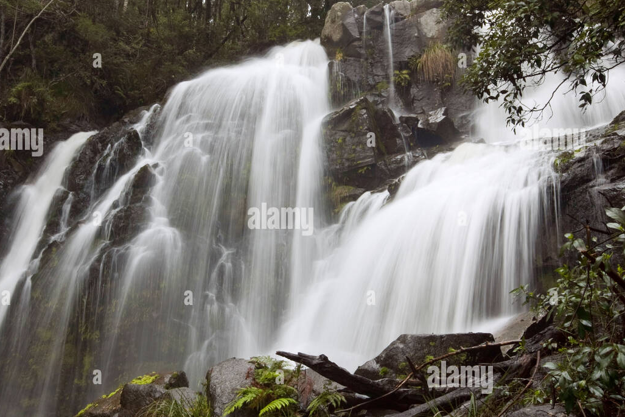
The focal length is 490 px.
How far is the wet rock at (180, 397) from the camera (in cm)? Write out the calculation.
Endpoints: (167, 389), (193, 406)
Actual span: about 33.5 cm
Span in pixels = sqrt((193 - 167)^2 + (406 - 389)^2) = 31 px
Depth = focal length * actual span / span in pixels = 490 * 33.5 / 31 = 529.5 cm
